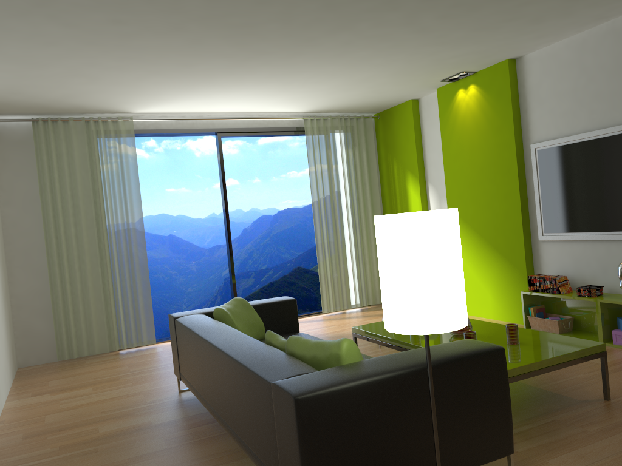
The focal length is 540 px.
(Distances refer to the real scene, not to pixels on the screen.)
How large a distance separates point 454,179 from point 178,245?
26.1 feet

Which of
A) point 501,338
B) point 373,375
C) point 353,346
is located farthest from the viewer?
point 501,338

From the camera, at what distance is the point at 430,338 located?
148 inches

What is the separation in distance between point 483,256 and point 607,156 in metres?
1.72

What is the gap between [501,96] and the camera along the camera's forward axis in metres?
5.38

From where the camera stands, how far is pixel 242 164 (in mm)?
12925

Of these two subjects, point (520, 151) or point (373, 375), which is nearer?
point (373, 375)

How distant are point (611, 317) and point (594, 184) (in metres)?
1.13

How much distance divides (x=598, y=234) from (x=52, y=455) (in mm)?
4462

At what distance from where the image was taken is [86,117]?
597 cm

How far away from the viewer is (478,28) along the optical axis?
14.0 feet

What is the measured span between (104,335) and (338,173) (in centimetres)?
348

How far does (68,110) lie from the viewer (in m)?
5.61

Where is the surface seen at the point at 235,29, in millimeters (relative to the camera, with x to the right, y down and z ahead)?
(-527, -1431, 3782)

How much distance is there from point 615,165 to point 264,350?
136 inches

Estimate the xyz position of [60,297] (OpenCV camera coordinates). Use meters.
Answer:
(-2.65, 0.68, 5.69)

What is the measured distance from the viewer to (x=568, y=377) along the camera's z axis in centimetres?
372

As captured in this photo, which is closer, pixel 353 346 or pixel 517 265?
pixel 353 346

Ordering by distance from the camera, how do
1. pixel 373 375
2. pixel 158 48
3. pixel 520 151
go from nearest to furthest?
pixel 373 375 → pixel 158 48 → pixel 520 151

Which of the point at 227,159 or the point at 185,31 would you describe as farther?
the point at 227,159

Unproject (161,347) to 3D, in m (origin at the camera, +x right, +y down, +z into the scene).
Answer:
(-1.67, 1.28, 6.01)

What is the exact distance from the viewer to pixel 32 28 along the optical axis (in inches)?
135

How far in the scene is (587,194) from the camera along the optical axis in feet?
15.4
